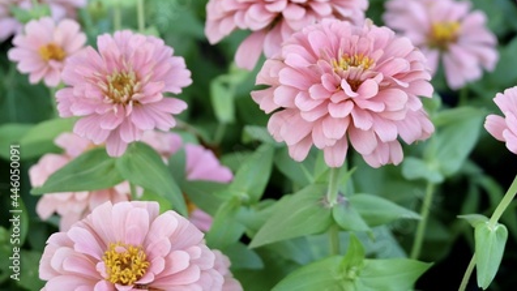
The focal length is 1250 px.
**Question:** Given the yellow pollen disc at (x=124, y=264) and the green leaf at (x=84, y=174), return the one closer to the camera.
**Answer:** The yellow pollen disc

**Question:** the pink chrysanthemum flower at (x=346, y=93) broader than 3 inches
**Answer:** No

**Question:** teleop here, will the yellow pollen disc at (x=124, y=264) fit between the pads at 1.5 inches open?
**Answer:** Yes

**Question:** Estimate the distance from the camera to the pink chrysanthemum flower at (x=346, y=93).
**Answer:** 17.0 inches

